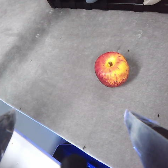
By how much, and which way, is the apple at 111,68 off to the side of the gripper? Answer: right by 8.1 centimeters
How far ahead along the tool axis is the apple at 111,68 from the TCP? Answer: 18.9 centimeters
